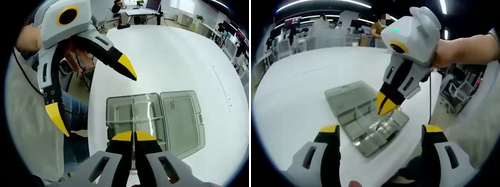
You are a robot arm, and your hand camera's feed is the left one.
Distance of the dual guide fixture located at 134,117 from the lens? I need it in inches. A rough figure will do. The depth of the dual guide fixture located at 134,117 is 8 in.
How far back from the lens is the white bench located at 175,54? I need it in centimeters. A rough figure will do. The distance between the lens and the white bench located at 175,54 is 29 cm.
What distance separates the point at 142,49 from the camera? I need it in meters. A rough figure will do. The point at 142,49 is at a depth of 0.31 m.
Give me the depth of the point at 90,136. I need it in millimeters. The distance between the lens and the point at 90,136 is 186 mm.
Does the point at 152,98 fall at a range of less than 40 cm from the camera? Yes.
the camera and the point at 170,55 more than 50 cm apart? No.
